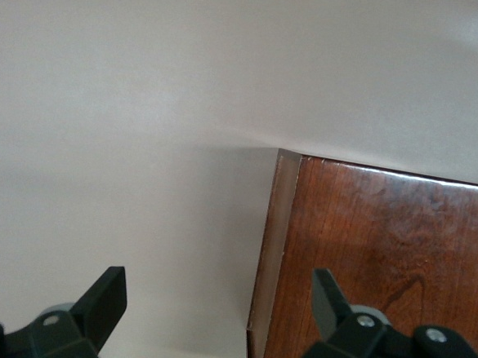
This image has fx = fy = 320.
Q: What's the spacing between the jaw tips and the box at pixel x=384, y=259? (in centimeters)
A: Approximately 26.5 centimetres.
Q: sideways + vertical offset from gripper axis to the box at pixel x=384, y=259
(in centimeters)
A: 17.6 centimetres to the right, 6.1 centimetres down.
